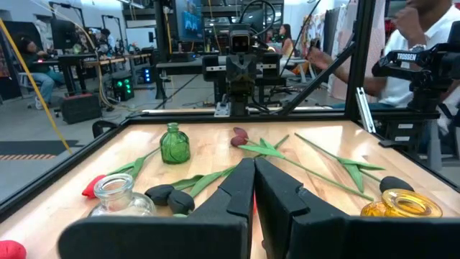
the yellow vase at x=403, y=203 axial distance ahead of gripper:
3.7 in
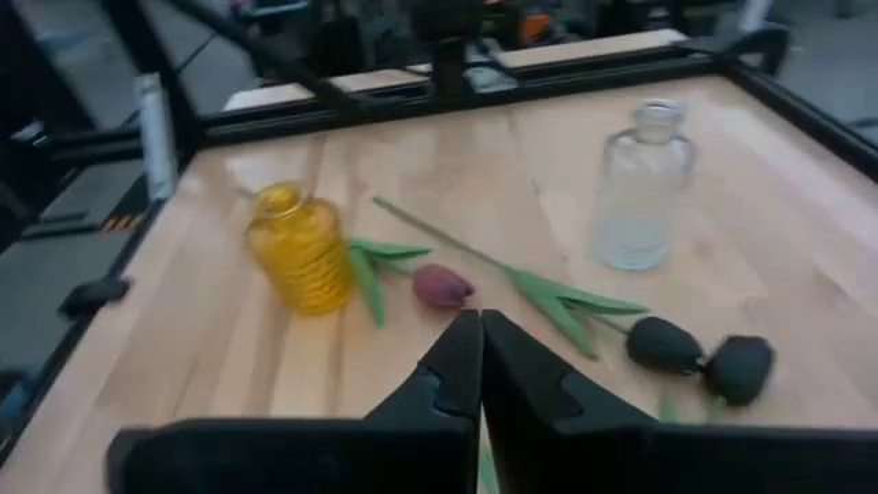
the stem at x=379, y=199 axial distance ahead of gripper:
14.1 in
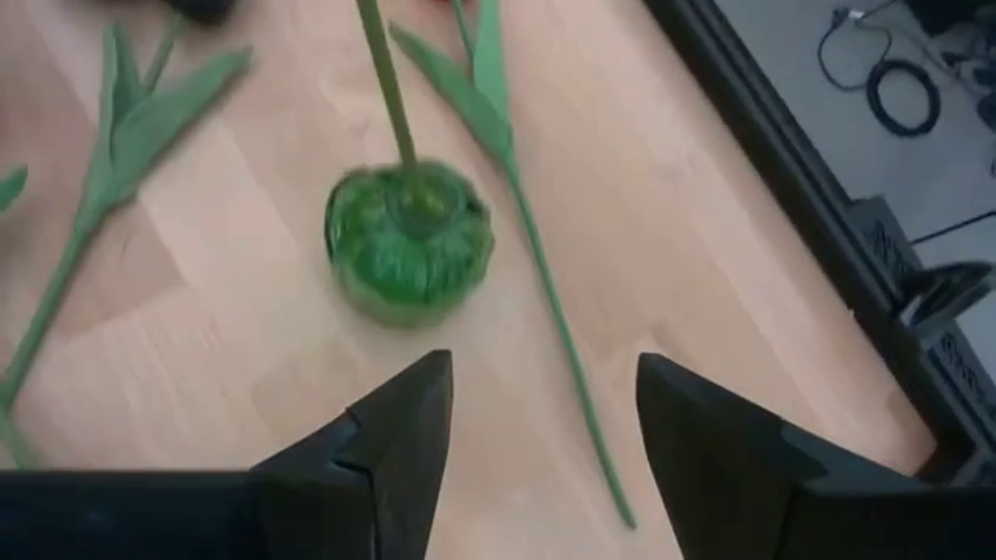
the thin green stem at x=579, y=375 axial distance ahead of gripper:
4.5 in
